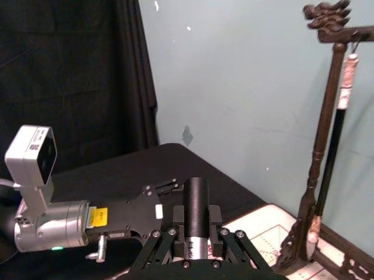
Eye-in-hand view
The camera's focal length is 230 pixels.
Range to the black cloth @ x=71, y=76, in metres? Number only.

0.775

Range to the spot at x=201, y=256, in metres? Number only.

0.146

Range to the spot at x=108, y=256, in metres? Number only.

0.392

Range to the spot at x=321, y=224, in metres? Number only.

0.288

